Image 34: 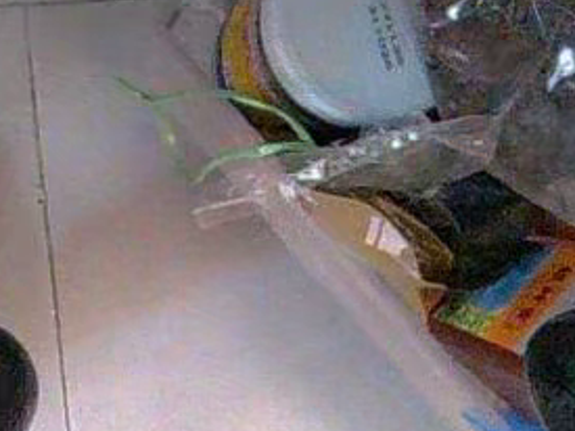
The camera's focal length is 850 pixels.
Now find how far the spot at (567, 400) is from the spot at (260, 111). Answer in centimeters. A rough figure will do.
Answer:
40
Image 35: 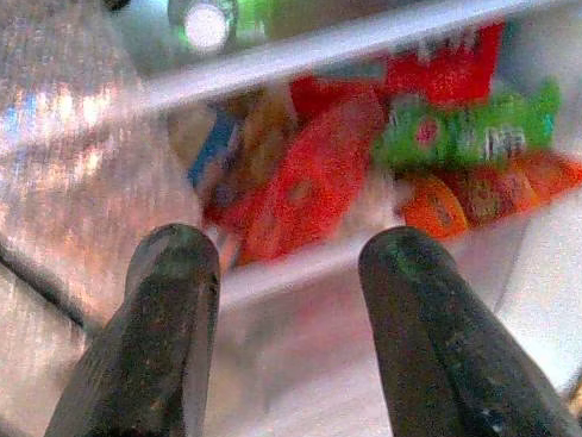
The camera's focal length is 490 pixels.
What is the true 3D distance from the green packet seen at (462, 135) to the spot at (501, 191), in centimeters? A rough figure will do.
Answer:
7
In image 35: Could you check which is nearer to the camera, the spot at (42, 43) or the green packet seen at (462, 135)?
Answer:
spot at (42, 43)
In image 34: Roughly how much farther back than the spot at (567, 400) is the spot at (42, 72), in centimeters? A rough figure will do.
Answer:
44
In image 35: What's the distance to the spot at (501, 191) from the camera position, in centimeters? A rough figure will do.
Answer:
52
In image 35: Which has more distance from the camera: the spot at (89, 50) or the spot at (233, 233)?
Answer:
spot at (233, 233)
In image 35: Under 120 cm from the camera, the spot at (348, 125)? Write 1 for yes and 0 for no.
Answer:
1
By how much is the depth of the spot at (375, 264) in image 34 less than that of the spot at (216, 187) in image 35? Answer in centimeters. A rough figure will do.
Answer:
8
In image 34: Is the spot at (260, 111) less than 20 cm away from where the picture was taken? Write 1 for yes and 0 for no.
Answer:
0
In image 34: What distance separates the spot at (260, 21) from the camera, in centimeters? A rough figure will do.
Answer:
44
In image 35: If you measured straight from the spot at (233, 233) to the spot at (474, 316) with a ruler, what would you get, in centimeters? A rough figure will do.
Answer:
45
